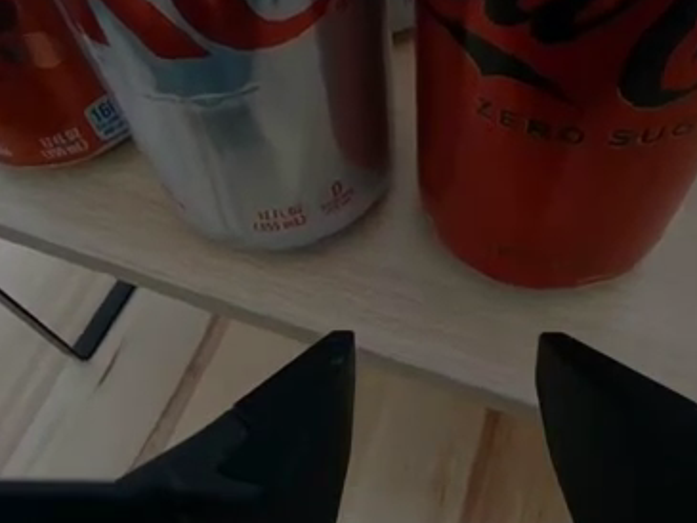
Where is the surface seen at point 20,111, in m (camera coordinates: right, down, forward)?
(-0.084, -0.039, 0.164)

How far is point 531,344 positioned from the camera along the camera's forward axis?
0.152m

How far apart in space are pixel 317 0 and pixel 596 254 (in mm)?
79

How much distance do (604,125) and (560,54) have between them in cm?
1.6

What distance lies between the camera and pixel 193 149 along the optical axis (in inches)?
5.30

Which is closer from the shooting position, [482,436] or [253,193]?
[253,193]

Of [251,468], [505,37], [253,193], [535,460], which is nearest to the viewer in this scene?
[251,468]

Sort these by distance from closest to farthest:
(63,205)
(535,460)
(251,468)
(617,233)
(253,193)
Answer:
(251,468), (617,233), (253,193), (63,205), (535,460)

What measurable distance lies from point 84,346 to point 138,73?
24.2 centimetres

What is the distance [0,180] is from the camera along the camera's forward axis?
0.629ft

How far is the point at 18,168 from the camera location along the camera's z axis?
0.193m

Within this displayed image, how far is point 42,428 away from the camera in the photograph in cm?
30.7

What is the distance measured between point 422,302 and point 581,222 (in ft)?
0.165

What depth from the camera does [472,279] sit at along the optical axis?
0.162 meters

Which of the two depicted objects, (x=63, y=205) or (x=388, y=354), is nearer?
(x=388, y=354)

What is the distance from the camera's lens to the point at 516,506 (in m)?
0.265

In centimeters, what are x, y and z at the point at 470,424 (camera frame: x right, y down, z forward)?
(5.7, 7.6, 28.5)

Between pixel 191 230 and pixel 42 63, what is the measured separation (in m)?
0.055

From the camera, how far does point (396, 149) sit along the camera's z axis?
18.7 cm

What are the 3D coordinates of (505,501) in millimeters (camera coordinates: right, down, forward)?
(69, 105, 266)

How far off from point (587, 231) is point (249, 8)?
0.078 meters

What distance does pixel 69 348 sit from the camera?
1.065 ft

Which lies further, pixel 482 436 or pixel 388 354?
pixel 482 436
